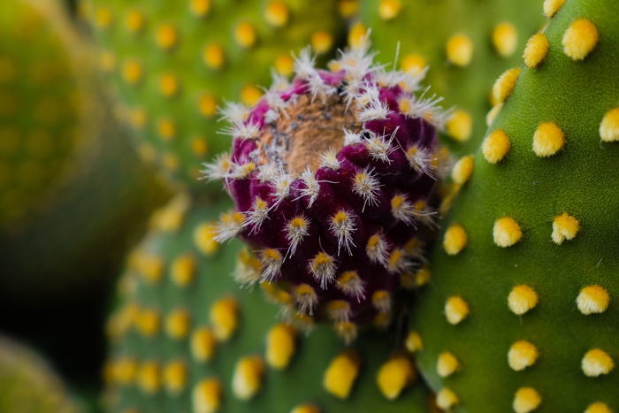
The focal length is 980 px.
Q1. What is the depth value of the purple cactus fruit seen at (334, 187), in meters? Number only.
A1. 0.113

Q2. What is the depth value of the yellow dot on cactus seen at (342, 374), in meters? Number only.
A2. 0.135

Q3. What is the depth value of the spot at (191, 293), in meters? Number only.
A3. 0.162

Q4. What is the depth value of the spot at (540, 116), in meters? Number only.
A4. 0.112

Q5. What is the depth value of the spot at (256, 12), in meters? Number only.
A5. 0.149

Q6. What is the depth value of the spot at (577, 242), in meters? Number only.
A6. 0.113

